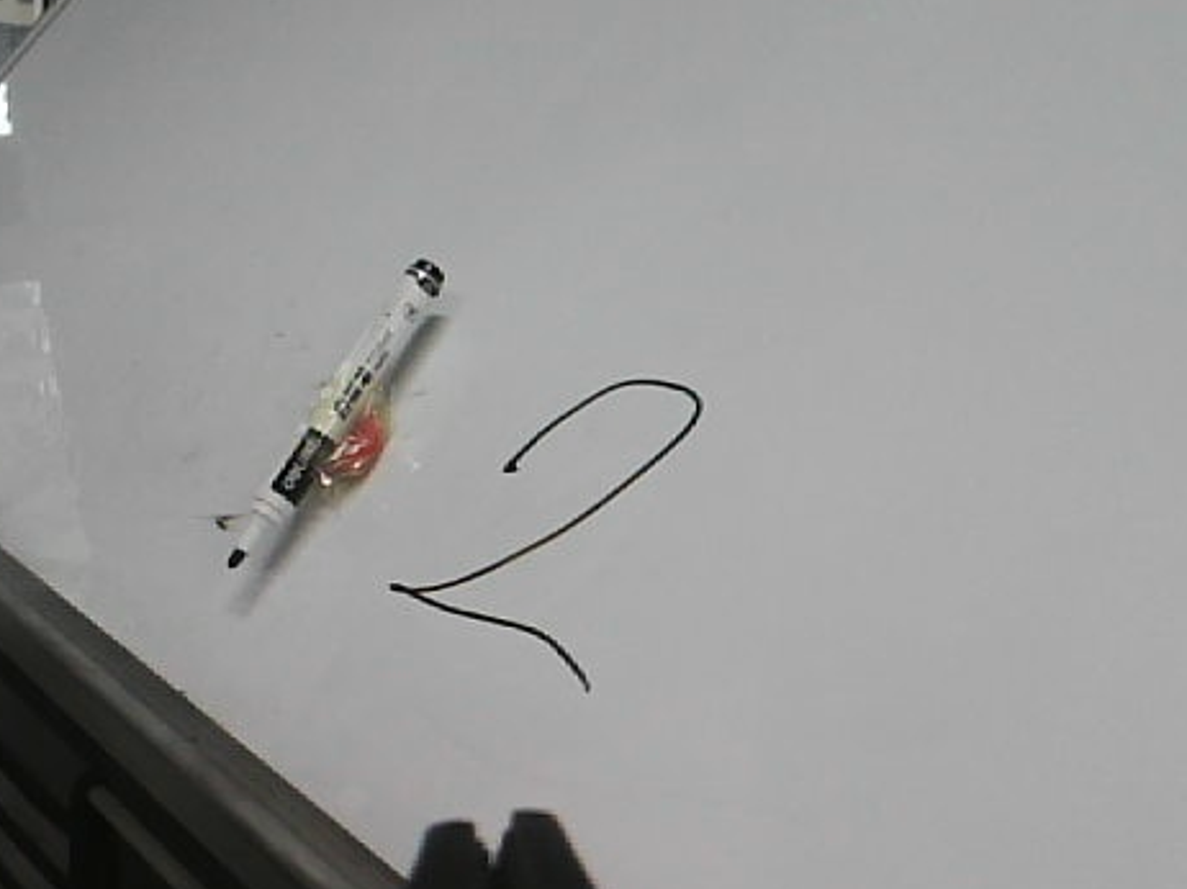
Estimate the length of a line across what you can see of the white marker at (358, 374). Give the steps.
True span ≈ 13.6 cm
Opposite edges: (233, 566), (430, 265)
Span in pixels = √((430 - 233)² + (566 - 265)²) = 360 px
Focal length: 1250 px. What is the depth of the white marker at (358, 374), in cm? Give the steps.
Depth = focal length · true span / span in pixels = 1250 · 13.6 / 360 = 47.2 cm
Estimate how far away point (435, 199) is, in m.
0.540
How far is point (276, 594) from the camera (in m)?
0.468
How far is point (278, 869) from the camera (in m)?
0.397
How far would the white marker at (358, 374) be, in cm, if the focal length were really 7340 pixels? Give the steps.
Depth = focal length · true span / span in pixels = 7340 · 13.6 / 360 = 277.3 cm
